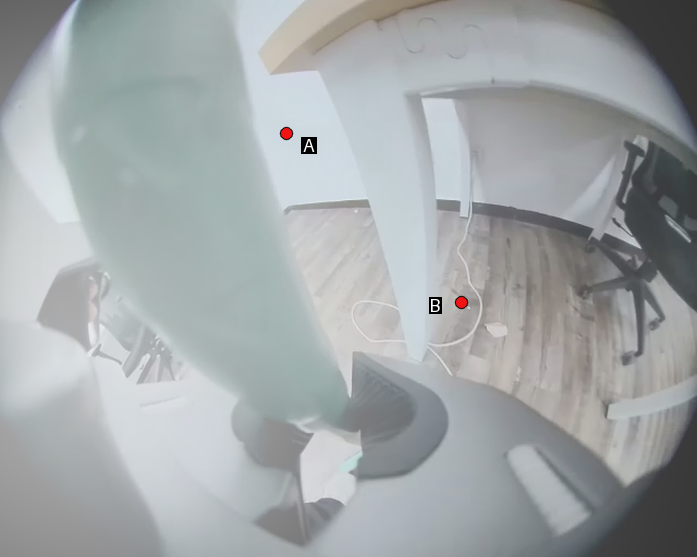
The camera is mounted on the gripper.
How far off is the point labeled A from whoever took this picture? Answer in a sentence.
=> The camera is separated from the point labeled A by 112.9 cm.
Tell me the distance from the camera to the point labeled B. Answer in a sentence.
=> The point labeled B appears at a camera distance of 60.6 cm.
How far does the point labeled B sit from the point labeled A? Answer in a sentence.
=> Taking depth into account, the point labeled A and the point labeled B are 175.7 cm apart.
